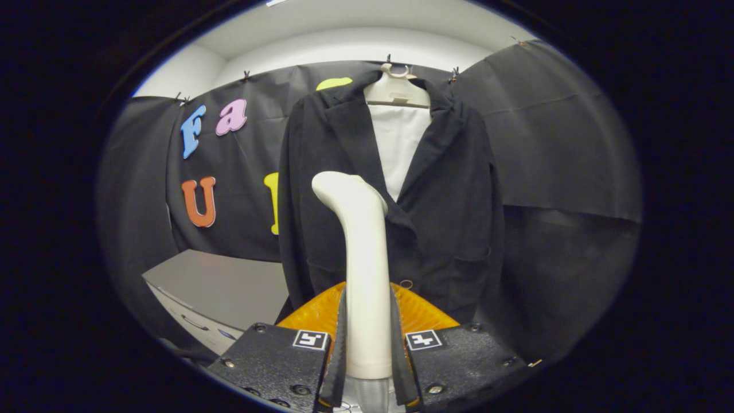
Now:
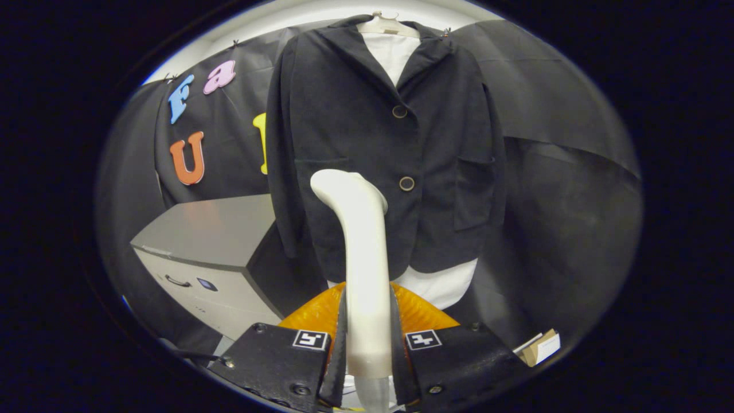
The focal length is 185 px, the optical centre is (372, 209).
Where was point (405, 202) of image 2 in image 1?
hidden
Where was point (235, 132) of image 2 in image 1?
[246, 186]
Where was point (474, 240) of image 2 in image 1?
[465, 316]
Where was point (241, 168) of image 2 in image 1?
[252, 224]
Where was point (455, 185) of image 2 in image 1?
[450, 279]
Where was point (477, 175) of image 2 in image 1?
[472, 267]
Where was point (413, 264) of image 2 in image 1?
hidden
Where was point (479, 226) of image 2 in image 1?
[471, 306]
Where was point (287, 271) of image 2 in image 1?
hidden
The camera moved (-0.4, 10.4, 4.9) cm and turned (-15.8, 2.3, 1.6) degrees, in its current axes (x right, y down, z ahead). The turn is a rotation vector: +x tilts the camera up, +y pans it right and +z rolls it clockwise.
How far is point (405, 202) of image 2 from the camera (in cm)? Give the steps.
Same point in image 1: hidden, so can't triangulate
Estimated depth: about 27.5 cm
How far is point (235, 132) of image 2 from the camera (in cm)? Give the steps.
Same point in image 1: (246, 186)
Lens distortion: too large to triangulate
Estimated depth: about 56.6 cm
